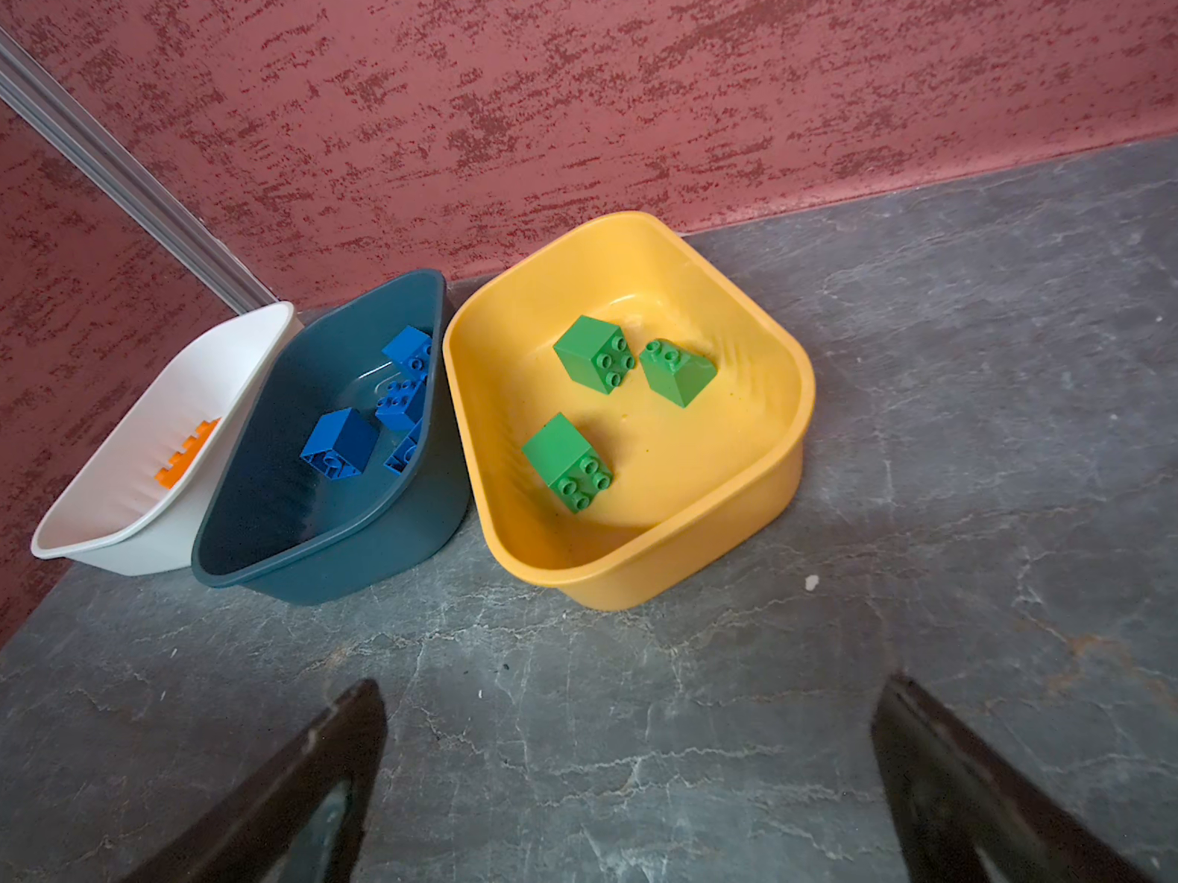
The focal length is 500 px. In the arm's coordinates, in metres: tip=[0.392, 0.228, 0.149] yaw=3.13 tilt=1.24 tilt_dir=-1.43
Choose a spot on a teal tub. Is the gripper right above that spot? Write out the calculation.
Teal tub: at (349, 561)
Where the gripper would land: (760, 811)
Offset right in the picture ≈ -0.202 m
Offset up in the picture ≈ 0.114 m
Picture right, in the arm's axes = (cos(yaw), sin(yaw)) = (cos(3.13), sin(3.13)) = (-1.000, 0.012)
Picture up, in the arm's axes = (-sin(yaw), cos(yaw)) = (-0.012, -1.000)
Move = offset right × picture right + offset up × picture up = -0.202 × (-1.000, 0.012) + 0.114 × (-0.012, -1.000) = (0.201, -0.116) m
New position = tip + move = (0.392, 0.228) + (0.201, -0.116) = (0.593, 0.112) m
Length of the move = √(0.201² + (-0.116)²) = 0.232 m
Lined up (within 0.02 m)? 0.232 ≥ 0.02, so no
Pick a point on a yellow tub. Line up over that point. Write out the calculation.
Yellow tub: at (652, 561)
Where the gripper would land: (760, 811)
Offset right in the picture ≈ -0.021 m
Offset up in the picture ≈ 0.076 m
Picture right, in the arm's axes = (cos(yaw), sin(yaw)) = (cos(3.13), sin(3.13)) = (-1.000, 0.012)
Picture up, in the arm's axes = (-sin(yaw), cos(yaw)) = (-0.012, -1.000)
Move = offset right × picture right + offset up × picture up = -0.021 × (-1.000, 0.012) + 0.076 × (-0.012, -1.000) = (0.020, -0.076) m
New position = tip + move = (0.392, 0.228) + (0.020, -0.076) = (0.412, 0.152) m
Length of the move = √(0.020² + (-0.076)²) = 0.079 m
Lined up before the move (within 0.02 m)? 0.079 ≥ 0.02, so no
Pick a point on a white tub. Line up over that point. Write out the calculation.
White tub: at (140, 546)
Where the gripper would land: (760, 811)
Offset right in the picture ≈ -0.402 m
Offset up in the picture ≈ 0.158 m
Picture right, in the arm's axes = (cos(yaw), sin(yaw)) = (cos(3.13), sin(3.13)) = (-1.000, 0.012)
Picture up, in the arm's axes = (-sin(yaw), cos(yaw)) = (-0.012, -1.000)
Move = offset right × picture right + offset up × picture up = -0.402 × (-1.000, 0.012) + 0.158 × (-0.012, -1.000) = (0.400, -0.163) m
New position = tip + move = (0.392, 0.228) + (0.400, -0.163) = (0.792, 0.065) m
Length of the move = √(0.400² + (-0.163)²) = 0.432 m
Lined up before the move (within 0.02 m)? 0.432 ≥ 0.02, so no
